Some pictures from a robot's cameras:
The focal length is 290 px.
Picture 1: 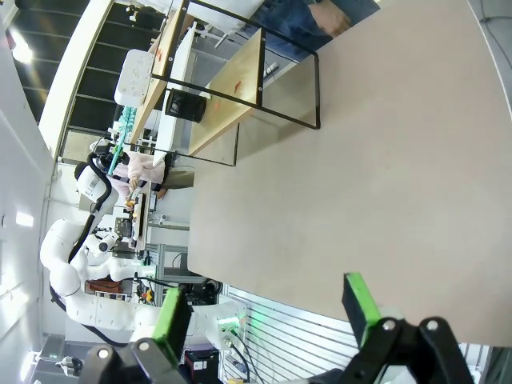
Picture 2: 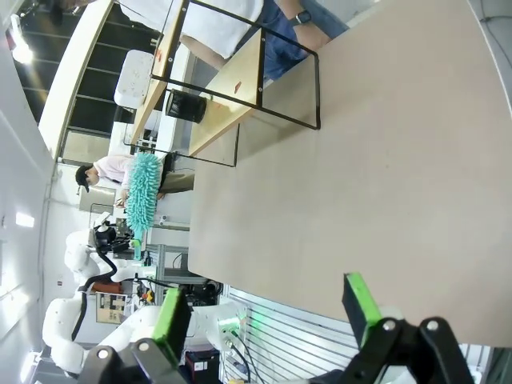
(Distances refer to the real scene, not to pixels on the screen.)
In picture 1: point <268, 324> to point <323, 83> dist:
29.5 in
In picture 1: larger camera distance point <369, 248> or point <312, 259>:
point <312, 259>
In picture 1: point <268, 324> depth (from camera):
35.3 in
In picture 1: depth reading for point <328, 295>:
20.2 in
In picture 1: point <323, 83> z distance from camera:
23.8 in
